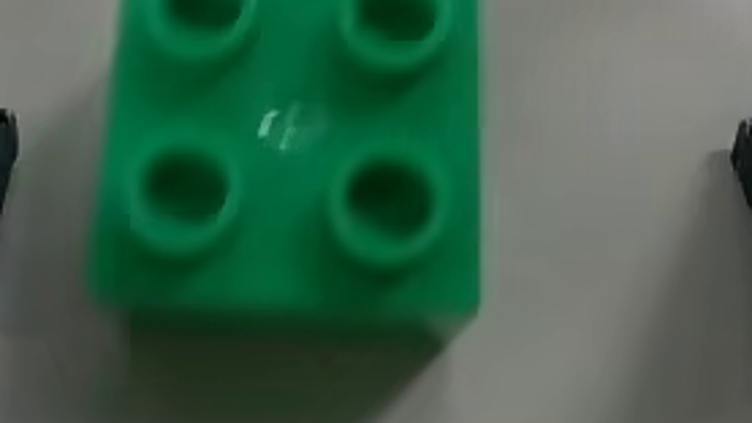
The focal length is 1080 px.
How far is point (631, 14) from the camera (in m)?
0.114
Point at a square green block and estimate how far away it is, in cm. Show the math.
Location: (289, 180)
Opposite edges: (111, 133), (480, 146)
Apparent size = sqrt((480 - 111)^2 + (146 - 133)^2) = 369 px
Actual size: about 3.2 cm
Depth = focal length * actual size / apparent size = 1080 * 3.2 / 369 = 9.4 cm
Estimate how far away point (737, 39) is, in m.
0.112
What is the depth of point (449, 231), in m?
0.090
